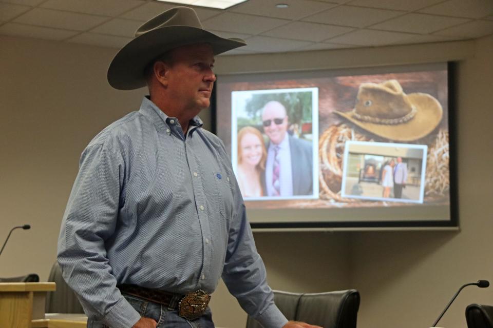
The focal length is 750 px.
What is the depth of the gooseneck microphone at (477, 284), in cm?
364.1
